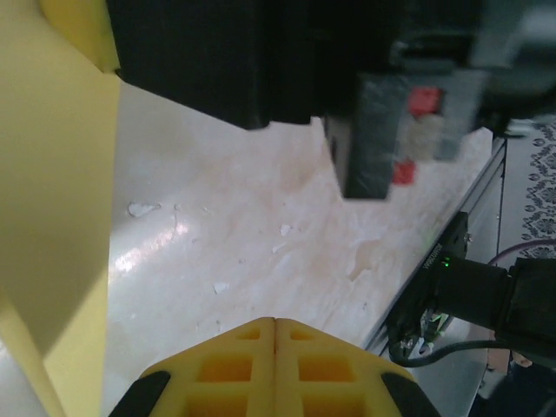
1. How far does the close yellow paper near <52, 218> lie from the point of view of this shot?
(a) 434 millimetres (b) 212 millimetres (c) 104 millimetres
c
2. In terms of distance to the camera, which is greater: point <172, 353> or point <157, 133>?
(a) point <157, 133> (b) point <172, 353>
b
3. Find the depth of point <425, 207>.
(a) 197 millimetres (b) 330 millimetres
b
